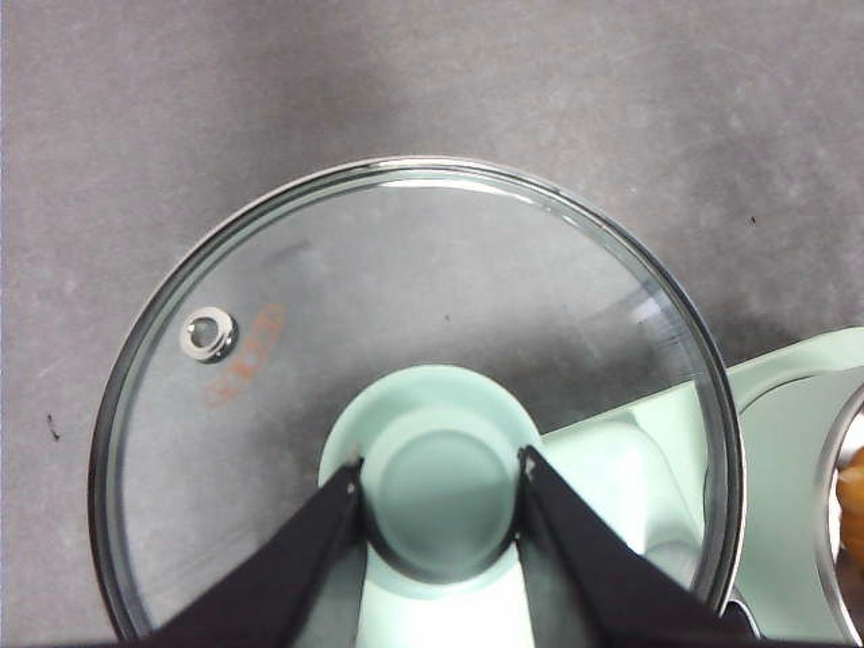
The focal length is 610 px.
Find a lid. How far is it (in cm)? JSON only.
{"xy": [370, 270], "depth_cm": 38.0}
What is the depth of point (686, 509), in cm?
29.1
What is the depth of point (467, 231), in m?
0.395
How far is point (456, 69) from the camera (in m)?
0.420
